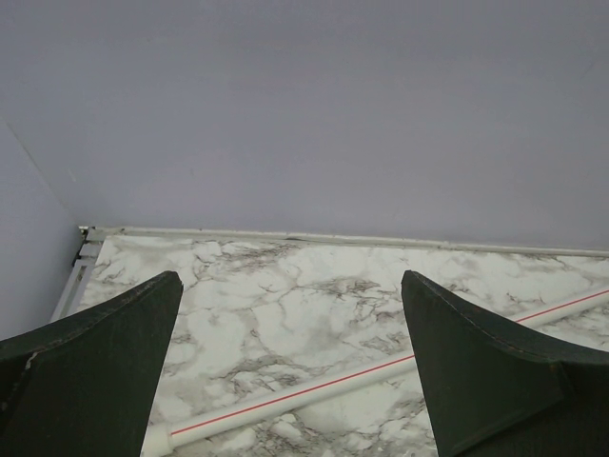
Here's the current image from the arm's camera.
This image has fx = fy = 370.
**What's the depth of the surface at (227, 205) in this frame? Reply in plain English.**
The camera is separated from the surface at (227, 205) by 0.569m.

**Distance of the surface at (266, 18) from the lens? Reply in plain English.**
The range from the camera to the surface at (266, 18) is 0.352m.

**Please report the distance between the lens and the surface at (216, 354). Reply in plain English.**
The distance from the camera to the surface at (216, 354) is 0.492m.

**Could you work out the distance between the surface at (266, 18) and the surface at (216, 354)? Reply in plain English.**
Going straight from the surface at (266, 18) to the surface at (216, 354) covers 0.399m.

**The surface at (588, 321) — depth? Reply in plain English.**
The camera depth at the surface at (588, 321) is 0.563m.

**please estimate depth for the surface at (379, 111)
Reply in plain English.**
From the viewpoint of this photo, the surface at (379, 111) is 0.434m away.

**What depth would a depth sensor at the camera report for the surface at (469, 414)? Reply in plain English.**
The surface at (469, 414) appears at a camera distance of 0.088m.

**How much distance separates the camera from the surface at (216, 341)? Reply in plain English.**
Measured from the camera, the surface at (216, 341) is 0.502m away.

